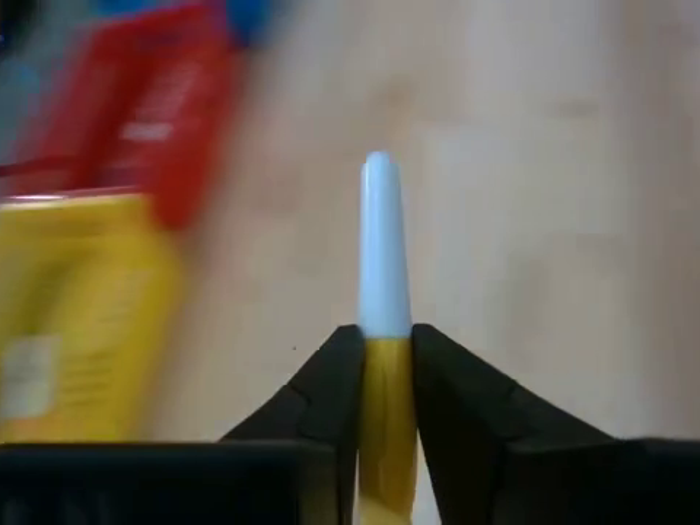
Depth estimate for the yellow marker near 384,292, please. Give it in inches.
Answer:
Around 4.1 in.
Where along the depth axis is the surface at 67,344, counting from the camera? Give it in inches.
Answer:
Around 10.5 in.
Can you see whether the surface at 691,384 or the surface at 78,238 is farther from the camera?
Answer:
The surface at 78,238.
